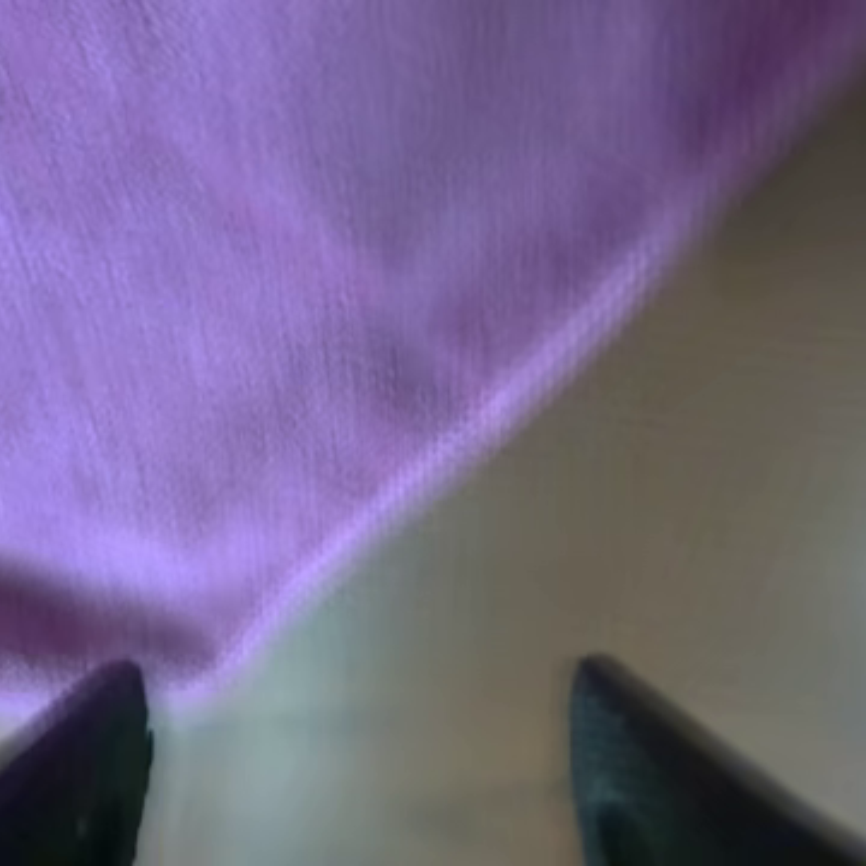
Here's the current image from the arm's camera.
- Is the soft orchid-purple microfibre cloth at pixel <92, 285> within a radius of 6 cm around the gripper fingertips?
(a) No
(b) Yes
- a
